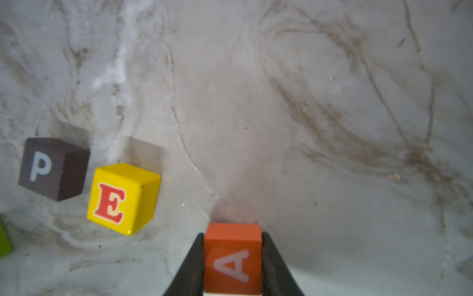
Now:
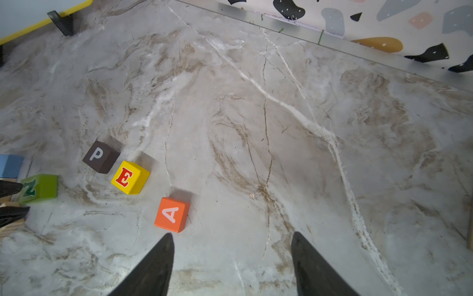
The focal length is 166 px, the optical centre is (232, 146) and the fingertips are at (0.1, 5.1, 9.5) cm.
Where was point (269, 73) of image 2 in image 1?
out of view
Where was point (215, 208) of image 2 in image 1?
[316, 217]
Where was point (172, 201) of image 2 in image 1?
[232, 242]
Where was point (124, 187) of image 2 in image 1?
[117, 224]
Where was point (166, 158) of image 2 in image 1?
[183, 139]
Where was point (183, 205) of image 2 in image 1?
[258, 243]
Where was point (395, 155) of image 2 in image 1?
out of view
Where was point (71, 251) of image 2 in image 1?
out of view
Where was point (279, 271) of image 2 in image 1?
out of view
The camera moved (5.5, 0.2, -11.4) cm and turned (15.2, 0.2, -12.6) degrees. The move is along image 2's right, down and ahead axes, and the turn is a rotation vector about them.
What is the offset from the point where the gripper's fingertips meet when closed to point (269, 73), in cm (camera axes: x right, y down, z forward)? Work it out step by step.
In image 1: out of view, so can't triangulate
Depth by eye ≈ 22.5 cm
Right of the camera ≈ 4.9 cm
Down from the camera ≈ -9.3 cm
From the fingertips = (right, down, depth) - fingertips = (4.9, -9.3, 22.5) - (0.1, 5.1, 9.5) = (4.8, -14.4, 13.0) cm
If I closed now, would that point be between the fingertips? no
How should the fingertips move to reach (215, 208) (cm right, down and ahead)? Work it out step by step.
In image 1: (316, 217)
Lens distortion: small
Without the rotation = (316, 217) rotated by (-15.2, -0.2, 12.6) degrees = (305, 298)
Parallax in x = 305 - 215 = 90 px
Pixels from centre = 305 - 232 = 73 px
Depth = (focal length · move right - pixels from centre · move ahead) / parallax = (166 · 5.5 - 73 · (-11.4)) / 90 = (913 - (-832.2)) / 90 = 1745.2 / 90 = 19.4 cm
Right of the camera ≈ -2.0 cm
Down from the camera ≈ 6.7 cm
From the fingertips = (right, down, depth) - fingertips = (-2.0, 6.7, 19.4) - (0.1, 5.1, 9.5) = (-2.1, 1.6, 9.9) cm
If I closed now, would that point be between the fingertips? no
